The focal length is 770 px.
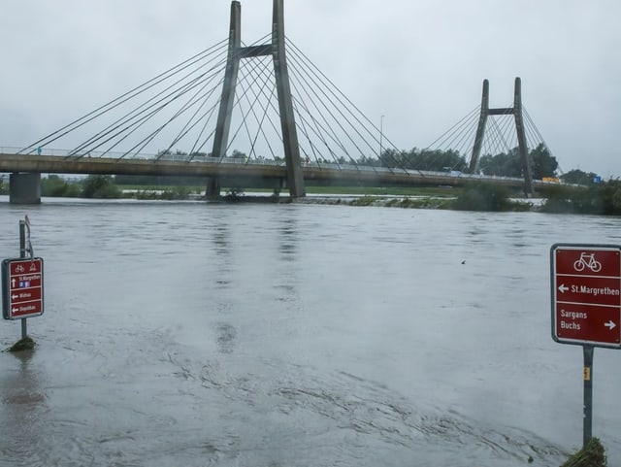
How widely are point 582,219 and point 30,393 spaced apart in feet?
127

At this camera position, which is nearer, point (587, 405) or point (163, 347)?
point (587, 405)

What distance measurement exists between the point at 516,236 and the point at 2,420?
23.1 meters

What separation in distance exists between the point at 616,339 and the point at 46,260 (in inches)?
567

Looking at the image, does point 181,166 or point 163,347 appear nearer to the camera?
point 163,347

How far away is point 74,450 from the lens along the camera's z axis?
4.96 meters

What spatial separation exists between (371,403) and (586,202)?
160 ft

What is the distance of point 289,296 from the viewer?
1162 centimetres

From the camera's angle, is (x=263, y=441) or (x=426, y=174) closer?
(x=263, y=441)

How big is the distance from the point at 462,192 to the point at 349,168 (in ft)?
50.2

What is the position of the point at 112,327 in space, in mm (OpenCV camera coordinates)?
(-2311, 1096, 8953)

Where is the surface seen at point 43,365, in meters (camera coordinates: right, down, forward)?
(-2.46, 1.21, 7.07)

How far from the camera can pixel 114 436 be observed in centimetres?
522

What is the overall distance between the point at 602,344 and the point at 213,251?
49.7 feet

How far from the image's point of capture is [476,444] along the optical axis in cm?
523

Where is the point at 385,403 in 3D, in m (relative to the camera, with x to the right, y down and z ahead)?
(0.60, 1.35, 6.09)

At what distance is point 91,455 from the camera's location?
486 centimetres

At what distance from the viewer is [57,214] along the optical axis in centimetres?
4216

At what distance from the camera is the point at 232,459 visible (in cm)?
485

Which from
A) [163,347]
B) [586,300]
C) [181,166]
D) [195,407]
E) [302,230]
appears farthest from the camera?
[181,166]

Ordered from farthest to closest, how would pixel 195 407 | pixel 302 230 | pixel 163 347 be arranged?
1. pixel 302 230
2. pixel 163 347
3. pixel 195 407

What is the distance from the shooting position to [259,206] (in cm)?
5994

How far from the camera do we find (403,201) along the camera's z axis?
61.5 meters
